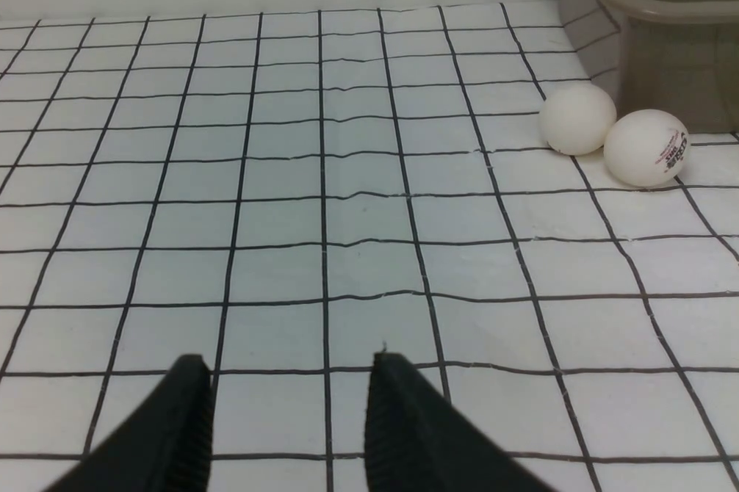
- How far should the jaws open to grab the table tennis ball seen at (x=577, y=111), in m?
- roughly 0.039 m
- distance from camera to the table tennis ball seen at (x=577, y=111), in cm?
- That's 37.2 cm.
